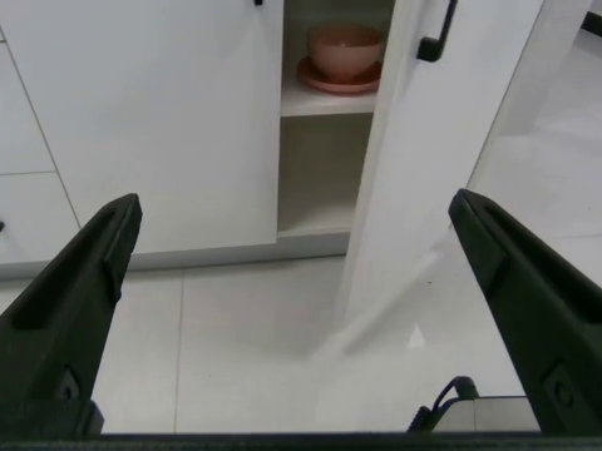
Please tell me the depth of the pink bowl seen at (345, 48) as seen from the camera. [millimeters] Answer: About 726 mm from the camera.
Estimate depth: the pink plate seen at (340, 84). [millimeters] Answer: Maybe 754 mm.
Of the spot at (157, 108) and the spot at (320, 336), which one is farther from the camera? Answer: The spot at (320, 336) sits farther back.
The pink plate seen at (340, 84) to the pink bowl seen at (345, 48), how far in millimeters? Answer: 61 mm
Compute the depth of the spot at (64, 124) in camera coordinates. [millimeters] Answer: About 634 mm.
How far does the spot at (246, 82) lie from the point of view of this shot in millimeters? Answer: Approximately 628 mm.
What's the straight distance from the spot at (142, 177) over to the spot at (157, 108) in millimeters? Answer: Looks like 137 mm.
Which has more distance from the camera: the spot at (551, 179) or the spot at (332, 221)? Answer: That would be the spot at (551, 179).
